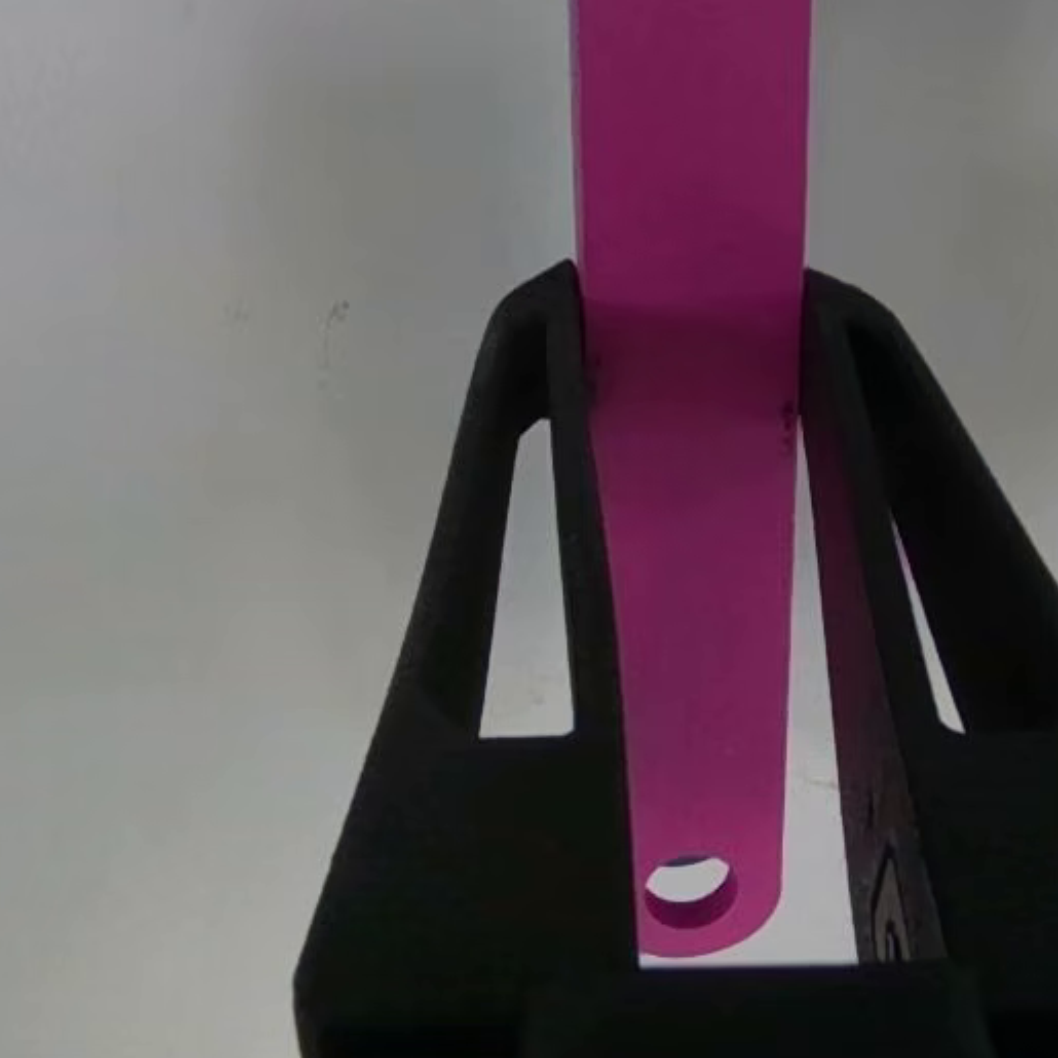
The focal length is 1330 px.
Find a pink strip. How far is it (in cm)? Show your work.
Pixel: (693, 52)
Opposite edges: (582, 300), (802, 300)
Span in the image = 802 − 582 = 220 px
Physical span ≈ 2.0 cm
Distance = focal length × physical span / span in the image = 1330 × 2.0 / 220 = 12.1 cm
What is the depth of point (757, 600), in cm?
13.0
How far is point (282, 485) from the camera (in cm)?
16.1
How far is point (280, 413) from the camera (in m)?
0.16
